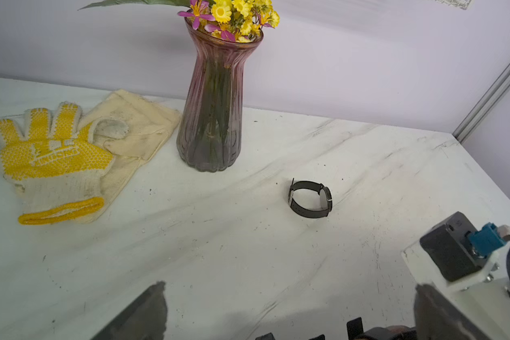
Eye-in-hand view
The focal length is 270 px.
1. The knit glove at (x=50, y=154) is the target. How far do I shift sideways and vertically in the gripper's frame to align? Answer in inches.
left: 12.3, down: 3.1
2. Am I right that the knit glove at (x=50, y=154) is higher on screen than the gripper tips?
yes
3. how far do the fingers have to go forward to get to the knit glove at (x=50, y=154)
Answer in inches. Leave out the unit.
9.7
